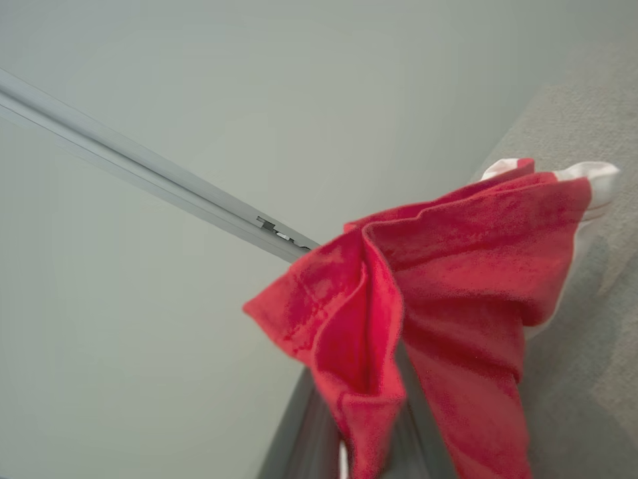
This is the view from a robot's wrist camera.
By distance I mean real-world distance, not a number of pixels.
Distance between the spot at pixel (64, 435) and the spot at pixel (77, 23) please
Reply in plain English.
The real-world distance between the spot at pixel (64, 435) and the spot at pixel (77, 23) is approximately 36.0 in.
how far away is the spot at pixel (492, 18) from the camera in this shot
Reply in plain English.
The spot at pixel (492, 18) sits 20.0 in from the camera.
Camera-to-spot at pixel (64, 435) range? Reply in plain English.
The distance between the lens and the spot at pixel (64, 435) is 32.8 in.
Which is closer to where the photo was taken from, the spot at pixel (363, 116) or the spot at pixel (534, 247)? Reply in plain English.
The nearer to the camera, of the spot at pixel (363, 116) and the spot at pixel (534, 247), is the spot at pixel (534, 247).
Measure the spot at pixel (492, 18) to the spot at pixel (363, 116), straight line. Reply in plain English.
The estimated distance from the spot at pixel (363, 116) to the spot at pixel (492, 18) is 9.8 in.
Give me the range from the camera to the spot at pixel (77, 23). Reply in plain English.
Seen from the camera, the spot at pixel (77, 23) lies at a depth of 20.1 in.
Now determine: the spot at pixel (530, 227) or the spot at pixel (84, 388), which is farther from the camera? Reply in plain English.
Checking the spot at pixel (530, 227) against the spot at pixel (84, 388), the farther from the camera turns out to be the spot at pixel (84, 388).
